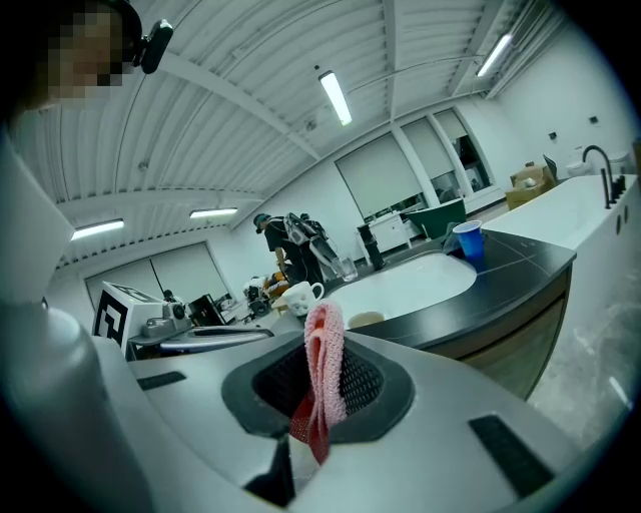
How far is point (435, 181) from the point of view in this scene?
2.887m

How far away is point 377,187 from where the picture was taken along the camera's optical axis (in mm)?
3359

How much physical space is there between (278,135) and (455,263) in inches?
119.00

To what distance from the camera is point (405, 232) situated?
284.5 centimetres

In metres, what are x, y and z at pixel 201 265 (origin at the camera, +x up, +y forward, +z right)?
(-0.281, 3.767, -3.520)

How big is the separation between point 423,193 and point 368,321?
155.40 inches

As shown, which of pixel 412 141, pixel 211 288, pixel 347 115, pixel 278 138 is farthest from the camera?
pixel 211 288

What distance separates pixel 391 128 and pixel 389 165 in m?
0.921

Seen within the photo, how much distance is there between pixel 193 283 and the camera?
11.238ft

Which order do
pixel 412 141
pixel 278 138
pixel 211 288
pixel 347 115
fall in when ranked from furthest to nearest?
pixel 211 288
pixel 412 141
pixel 278 138
pixel 347 115

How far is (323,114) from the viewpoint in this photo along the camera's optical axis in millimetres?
1954

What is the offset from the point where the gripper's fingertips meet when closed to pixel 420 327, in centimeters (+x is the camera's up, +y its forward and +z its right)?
(-6.9, 11.1, 17.5)

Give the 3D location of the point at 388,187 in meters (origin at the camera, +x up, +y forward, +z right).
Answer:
(1.622, 3.286, 1.592)

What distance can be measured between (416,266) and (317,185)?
12.310 feet

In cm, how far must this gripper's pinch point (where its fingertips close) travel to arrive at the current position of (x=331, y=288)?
54.8

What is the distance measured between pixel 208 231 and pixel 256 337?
5.293 meters

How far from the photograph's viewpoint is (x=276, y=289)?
4.271m

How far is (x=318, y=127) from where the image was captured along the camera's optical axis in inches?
94.42

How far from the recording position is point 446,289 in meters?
0.269

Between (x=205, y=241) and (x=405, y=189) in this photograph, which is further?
(x=205, y=241)

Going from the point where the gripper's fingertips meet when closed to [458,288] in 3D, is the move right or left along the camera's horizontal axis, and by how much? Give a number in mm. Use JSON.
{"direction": "right", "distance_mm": 289}

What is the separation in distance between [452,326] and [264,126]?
287.8 centimetres

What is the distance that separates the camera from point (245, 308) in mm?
4013

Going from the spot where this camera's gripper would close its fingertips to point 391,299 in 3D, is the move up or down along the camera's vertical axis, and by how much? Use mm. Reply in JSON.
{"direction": "down", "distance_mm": 58}

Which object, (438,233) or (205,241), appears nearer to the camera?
(438,233)

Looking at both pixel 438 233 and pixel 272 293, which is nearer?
pixel 438 233

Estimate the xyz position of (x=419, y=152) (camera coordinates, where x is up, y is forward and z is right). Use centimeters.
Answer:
(241.5, 279.0, 229.0)
